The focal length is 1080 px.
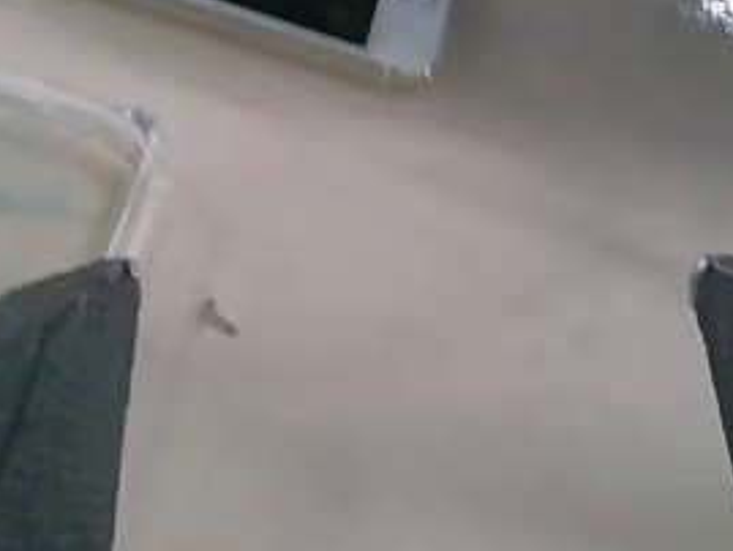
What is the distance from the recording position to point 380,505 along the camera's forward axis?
159mm

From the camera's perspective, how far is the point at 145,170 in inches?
7.41

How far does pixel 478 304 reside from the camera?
0.188 meters

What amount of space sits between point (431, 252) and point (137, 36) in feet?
0.233

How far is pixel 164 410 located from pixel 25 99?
69 mm

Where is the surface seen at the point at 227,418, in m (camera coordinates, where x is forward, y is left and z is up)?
(0.162, 0.021, -0.022)

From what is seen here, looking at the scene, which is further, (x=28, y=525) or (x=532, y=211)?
(x=532, y=211)

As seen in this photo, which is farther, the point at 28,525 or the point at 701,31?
the point at 701,31

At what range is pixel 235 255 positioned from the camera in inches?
7.12

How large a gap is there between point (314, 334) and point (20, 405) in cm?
10.7

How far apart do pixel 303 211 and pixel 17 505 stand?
0.127 meters

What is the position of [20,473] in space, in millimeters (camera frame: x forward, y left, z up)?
(68, 22, -13)

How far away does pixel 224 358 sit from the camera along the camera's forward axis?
0.168 meters

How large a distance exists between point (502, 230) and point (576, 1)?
75 millimetres

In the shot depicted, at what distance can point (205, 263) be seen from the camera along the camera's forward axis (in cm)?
17.8

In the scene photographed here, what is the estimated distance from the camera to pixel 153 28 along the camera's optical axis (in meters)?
0.207

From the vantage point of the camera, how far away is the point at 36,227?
179 millimetres

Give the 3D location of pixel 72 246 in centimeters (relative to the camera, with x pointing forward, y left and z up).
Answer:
(17.8, 4.9, 0.5)

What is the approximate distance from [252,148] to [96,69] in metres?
0.033

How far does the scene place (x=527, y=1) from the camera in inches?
9.50
